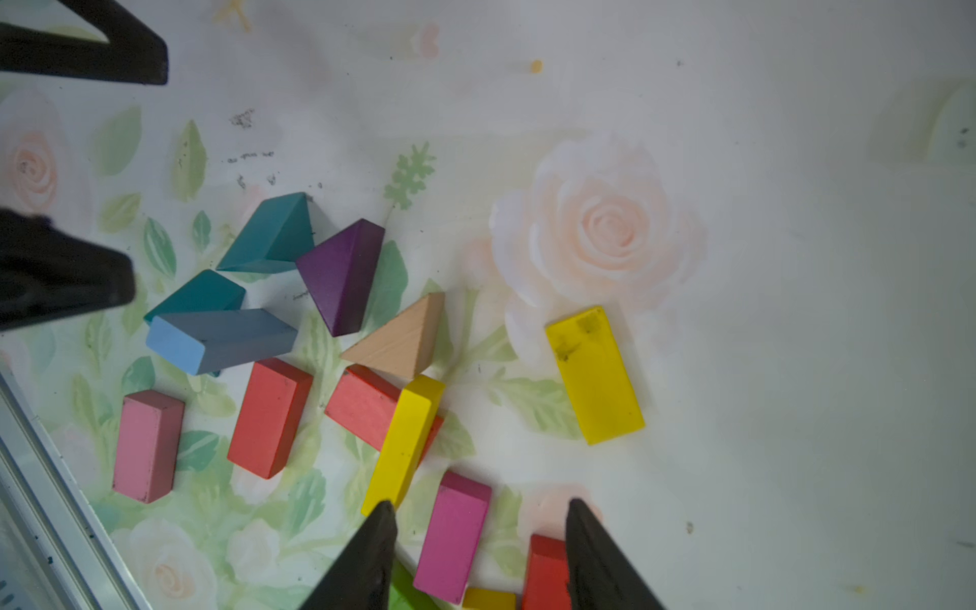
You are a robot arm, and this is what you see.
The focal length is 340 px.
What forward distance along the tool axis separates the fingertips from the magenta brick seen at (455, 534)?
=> 2.2 in.
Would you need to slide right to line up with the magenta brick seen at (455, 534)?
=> No.
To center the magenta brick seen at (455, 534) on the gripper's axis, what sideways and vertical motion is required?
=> 0.6 in left, 3.7 in down.
